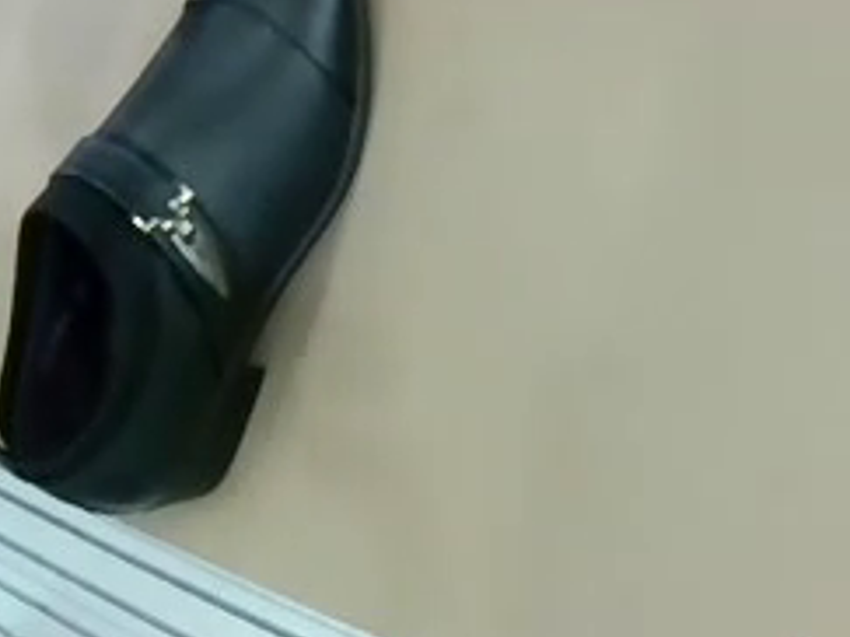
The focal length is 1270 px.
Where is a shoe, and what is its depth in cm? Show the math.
Pixel: (166, 239)
Edge pixels: (82, 140), (317, 241)
Size in the image = sqrt((317 - 82)^2 + (241 - 140)^2) = 256 px
Real size: about 10.1 cm
Depth = focal length * real size / size in the image = 1270 * 10.1 / 256 = 50.1 cm
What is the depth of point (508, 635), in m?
0.464
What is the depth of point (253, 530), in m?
0.531
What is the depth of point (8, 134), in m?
0.632
